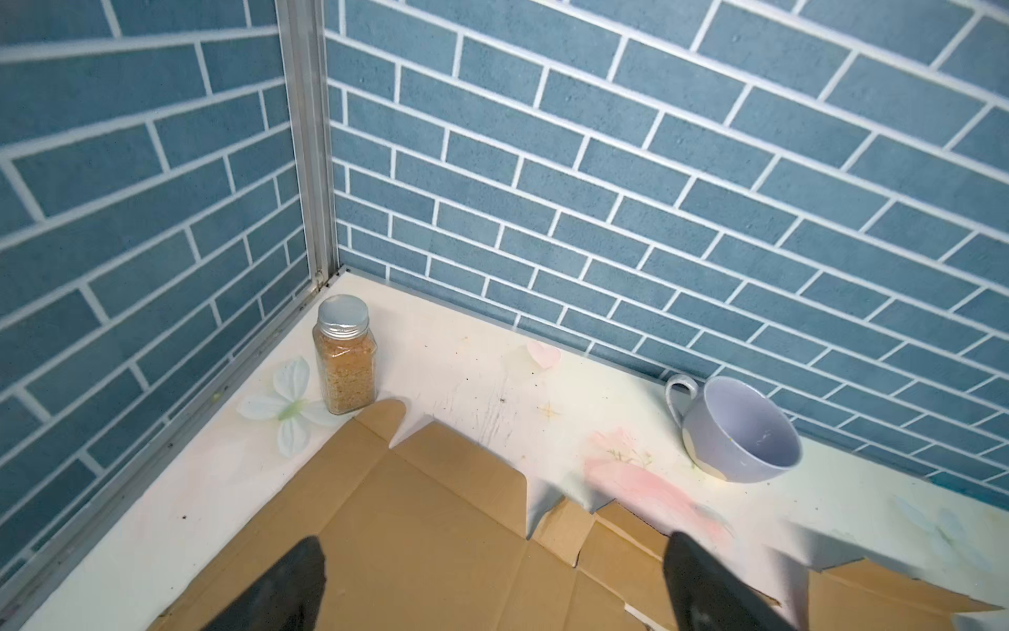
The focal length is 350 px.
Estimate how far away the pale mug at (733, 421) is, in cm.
44.9
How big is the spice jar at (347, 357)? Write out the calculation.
Actual span: about 12.2 cm
Edge pixels: (336, 295), (356, 409)
Apparent span = sqrt((356 - 336)^2 + (409 - 295)^2) = 116 px
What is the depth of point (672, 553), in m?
0.086
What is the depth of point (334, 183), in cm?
49.6
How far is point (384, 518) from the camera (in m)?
0.327
